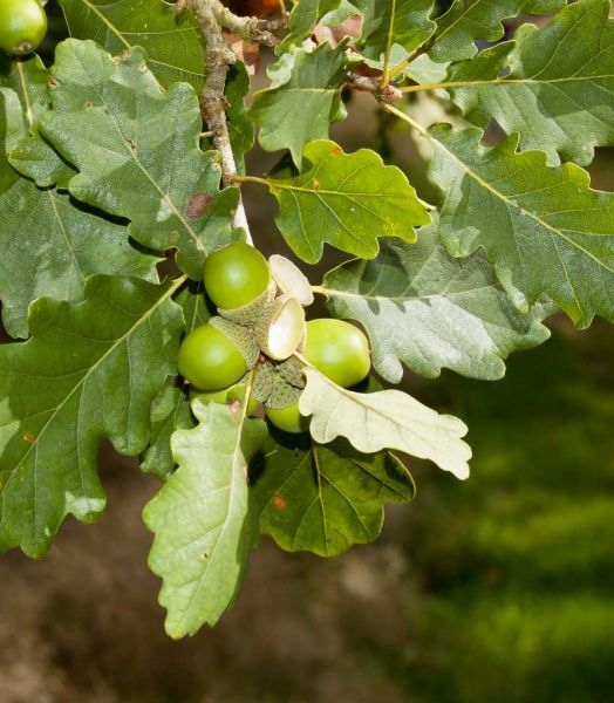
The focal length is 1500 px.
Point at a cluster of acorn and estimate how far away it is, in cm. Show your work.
Pixel: (265, 336)
Opposite edges: (204, 282), (349, 386)
Size in pixels = √((349 - 204)² + (386 - 282)²) = 178 px
Real size ≈ 4.3 cm
Depth = focal length × real size / size in pixels = 1500 × 4.3 / 178 = 36.2 cm
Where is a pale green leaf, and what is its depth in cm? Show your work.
Pixel: (138, 150)
Opposite edges: (59, 47), (211, 248)
Size in pixels = √((211 - 59)² + (248 - 47)²) = 252 px
Real size ≈ 6.1 cm
Depth = focal length × real size / size in pixels = 1500 × 6.1 / 252 = 36.3 cm
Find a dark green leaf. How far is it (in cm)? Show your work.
Pixel: (204, 518)
Opposite edges: (183, 635), (223, 405)
Size in pixels = √((223 - 183)² + (635 - 405)²) = 233 px
Real size ≈ 5.2 cm
Depth = focal length × real size / size in pixels = 1500 × 5.2 / 233 = 33.5 cm
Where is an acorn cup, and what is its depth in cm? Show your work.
Pixel: (280, 328)
Opposite edges: (273, 359), (288, 297)
Size in pixels = √((288 - 273)² + (359 - 297)²) = 64 px
Real size ≈ 1.5 cm
Depth = focal length × real size / size in pixels = 1500 × 1.5 / 64 = 35.2 cm
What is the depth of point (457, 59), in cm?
38.1
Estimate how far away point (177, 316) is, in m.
0.373
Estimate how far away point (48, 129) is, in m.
0.354
